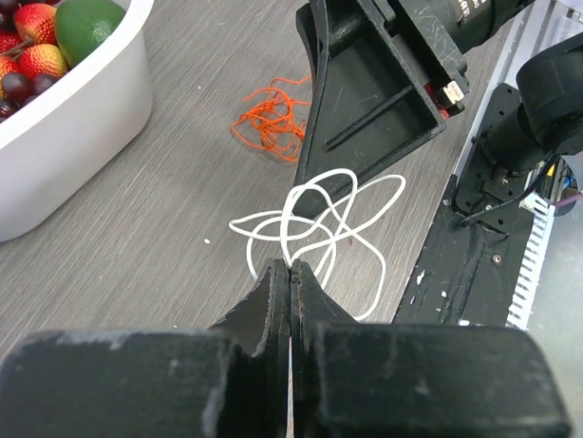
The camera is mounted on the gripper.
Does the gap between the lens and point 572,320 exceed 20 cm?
yes
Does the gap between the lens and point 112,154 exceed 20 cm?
yes
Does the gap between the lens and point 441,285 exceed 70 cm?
no
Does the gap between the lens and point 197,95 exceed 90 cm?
no
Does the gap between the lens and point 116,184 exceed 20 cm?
yes
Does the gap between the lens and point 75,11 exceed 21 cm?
yes
